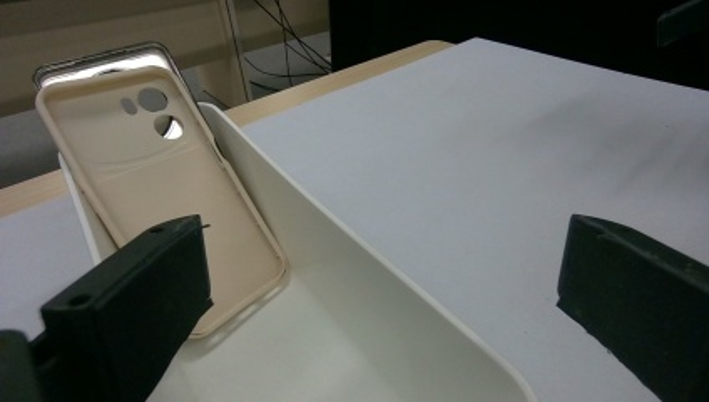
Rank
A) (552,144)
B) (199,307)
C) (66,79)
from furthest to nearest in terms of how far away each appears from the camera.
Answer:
1. (552,144)
2. (66,79)
3. (199,307)

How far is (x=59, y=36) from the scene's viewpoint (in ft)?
4.022

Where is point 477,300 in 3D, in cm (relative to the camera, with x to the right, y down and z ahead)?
(8.3, 6.7, 24.3)

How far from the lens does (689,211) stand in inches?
12.01

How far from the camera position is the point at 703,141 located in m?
0.383

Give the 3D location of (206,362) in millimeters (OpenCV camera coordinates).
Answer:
(-86, 94, 211)

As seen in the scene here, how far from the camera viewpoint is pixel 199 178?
0.243 m

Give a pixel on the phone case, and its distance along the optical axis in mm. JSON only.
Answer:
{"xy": [159, 185], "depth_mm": 230}

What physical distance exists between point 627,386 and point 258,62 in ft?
7.727

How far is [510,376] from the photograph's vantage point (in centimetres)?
11.3

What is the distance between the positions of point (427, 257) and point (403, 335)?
0.117m

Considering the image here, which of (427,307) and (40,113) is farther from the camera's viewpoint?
(40,113)

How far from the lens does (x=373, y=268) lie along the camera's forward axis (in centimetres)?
15.6

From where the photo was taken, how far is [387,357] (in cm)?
18.9

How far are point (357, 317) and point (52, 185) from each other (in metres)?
0.391

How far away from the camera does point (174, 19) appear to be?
1.406 meters

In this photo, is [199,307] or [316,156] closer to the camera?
[199,307]

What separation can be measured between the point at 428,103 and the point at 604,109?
21.3 cm
